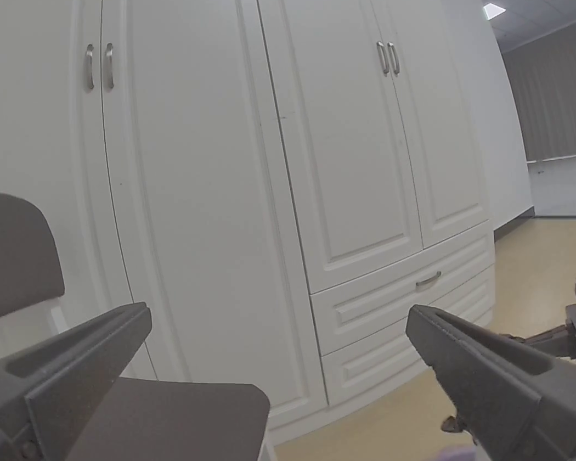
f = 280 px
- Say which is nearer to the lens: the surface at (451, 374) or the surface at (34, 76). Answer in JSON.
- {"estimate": "surface at (451, 374)"}
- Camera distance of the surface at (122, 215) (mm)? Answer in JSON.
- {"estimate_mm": 545}
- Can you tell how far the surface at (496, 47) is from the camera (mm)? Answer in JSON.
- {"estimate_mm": 1828}
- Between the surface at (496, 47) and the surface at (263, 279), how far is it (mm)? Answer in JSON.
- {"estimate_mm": 2785}
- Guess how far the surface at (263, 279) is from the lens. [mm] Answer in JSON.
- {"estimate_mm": 671}
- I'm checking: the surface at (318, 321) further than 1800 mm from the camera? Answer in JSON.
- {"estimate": false}
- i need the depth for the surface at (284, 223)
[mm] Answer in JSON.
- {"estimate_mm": 676}
